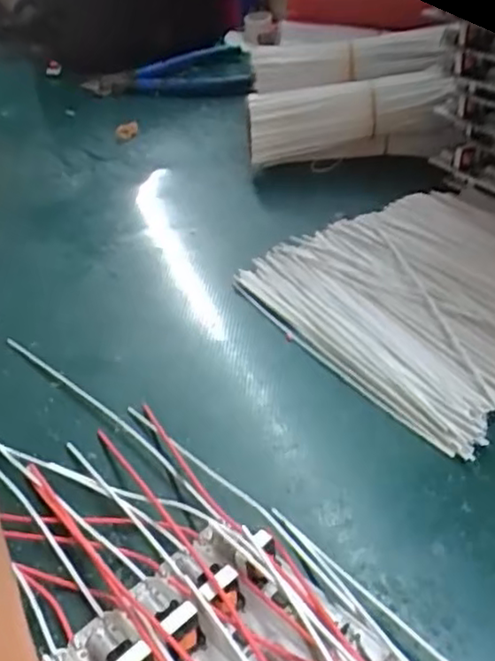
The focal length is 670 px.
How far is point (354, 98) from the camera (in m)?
0.357
